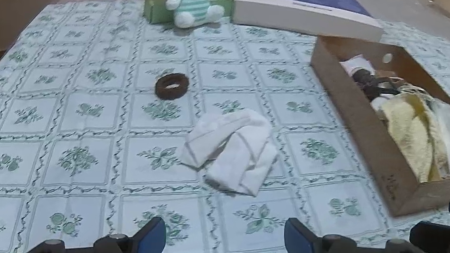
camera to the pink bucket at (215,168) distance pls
Not found.
Locate a floral tablecloth and estimate the distance from the camera (metres).
(35,122), 0.348 m
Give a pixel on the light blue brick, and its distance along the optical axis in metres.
No light blue brick in this image.
Point to a brown hair scrunchie.
(172,85)
Locate the purple-lidded box with one point.
(304,5)
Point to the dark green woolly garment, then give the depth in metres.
Not in view.
